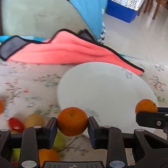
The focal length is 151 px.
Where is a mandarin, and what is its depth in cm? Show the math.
Position in the image: (72, 121)
Opposite edges: (72, 106), (72, 136)
Size in the image = 136 − 106 = 30 px
True size ≈ 2.9 cm
Distance from the camera = focal length × true size ÷ size in the image = 151 × 2.9 ÷ 30 = 14.6 cm
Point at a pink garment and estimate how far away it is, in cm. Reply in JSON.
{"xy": [65, 52], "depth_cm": 34.4}
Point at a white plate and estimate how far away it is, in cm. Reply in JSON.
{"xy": [105, 90], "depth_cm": 29.8}
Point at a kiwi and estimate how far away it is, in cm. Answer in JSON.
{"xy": [33, 120], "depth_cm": 20.8}
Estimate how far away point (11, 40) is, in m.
0.338
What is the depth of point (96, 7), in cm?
35.7
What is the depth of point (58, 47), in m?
0.339
